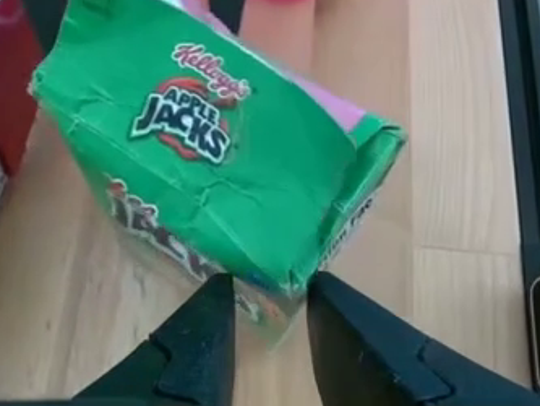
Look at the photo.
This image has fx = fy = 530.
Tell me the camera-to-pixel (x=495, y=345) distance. 210 mm.
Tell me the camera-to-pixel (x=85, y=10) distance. 105 mm.
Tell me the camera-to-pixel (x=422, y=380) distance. 65 mm.
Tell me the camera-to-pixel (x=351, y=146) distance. 103 mm.
